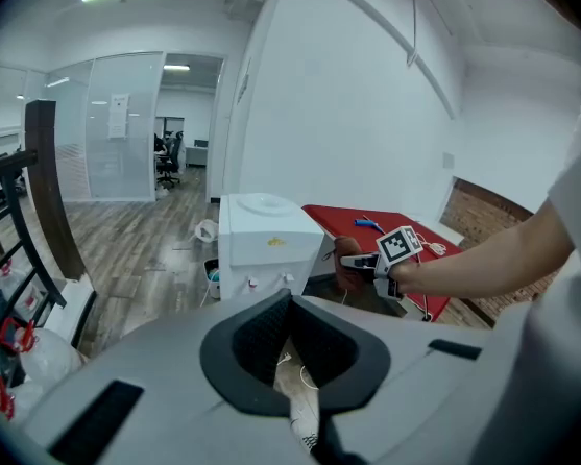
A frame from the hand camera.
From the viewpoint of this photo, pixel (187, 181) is 3.177 meters away.
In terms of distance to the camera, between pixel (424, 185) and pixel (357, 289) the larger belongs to pixel (424, 185).
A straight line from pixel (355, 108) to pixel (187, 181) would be 3.747 meters long.
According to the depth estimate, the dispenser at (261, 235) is 0.378 meters from the camera.
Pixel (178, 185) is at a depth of 2.899 meters.
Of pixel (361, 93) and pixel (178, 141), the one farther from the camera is pixel (178, 141).
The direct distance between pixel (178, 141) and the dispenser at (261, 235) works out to 3.698 meters.
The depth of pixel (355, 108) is 0.731 meters.
